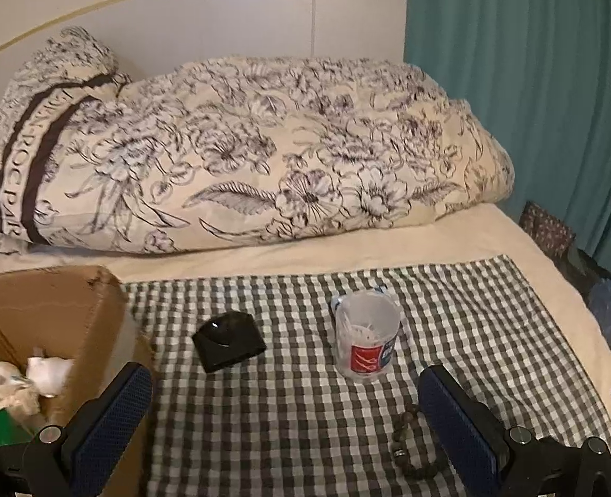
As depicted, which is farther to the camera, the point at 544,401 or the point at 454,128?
the point at 454,128

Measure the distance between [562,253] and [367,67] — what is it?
5.109ft

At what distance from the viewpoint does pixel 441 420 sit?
89 mm

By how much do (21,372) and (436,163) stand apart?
74.3 centimetres

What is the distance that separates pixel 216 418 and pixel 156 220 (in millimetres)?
294

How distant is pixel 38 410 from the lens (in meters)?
0.219

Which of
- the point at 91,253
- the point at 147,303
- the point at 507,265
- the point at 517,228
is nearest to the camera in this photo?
the point at 147,303

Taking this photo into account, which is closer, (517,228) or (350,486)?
(350,486)

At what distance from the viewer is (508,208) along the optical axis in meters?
1.525

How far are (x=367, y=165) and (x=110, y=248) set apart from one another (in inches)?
17.14

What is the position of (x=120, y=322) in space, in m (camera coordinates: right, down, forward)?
(-0.149, 0.058, 0.228)

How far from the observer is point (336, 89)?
2.173ft

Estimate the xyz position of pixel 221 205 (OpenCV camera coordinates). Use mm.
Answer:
(-120, -64, 458)

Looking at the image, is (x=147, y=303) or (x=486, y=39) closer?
(x=147, y=303)

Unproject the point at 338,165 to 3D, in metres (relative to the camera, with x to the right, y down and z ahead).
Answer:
(0.053, -0.135, 0.513)

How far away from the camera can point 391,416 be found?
286 millimetres

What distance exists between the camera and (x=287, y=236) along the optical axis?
19.74 inches

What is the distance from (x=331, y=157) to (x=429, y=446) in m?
0.436

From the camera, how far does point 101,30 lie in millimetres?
822

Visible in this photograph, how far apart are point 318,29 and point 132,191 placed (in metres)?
0.908

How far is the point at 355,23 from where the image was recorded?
93.7cm

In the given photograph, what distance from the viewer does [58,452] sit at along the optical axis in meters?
0.050

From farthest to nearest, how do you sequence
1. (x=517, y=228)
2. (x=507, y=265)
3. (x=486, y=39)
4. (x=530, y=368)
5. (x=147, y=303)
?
1. (x=486, y=39)
2. (x=517, y=228)
3. (x=507, y=265)
4. (x=147, y=303)
5. (x=530, y=368)
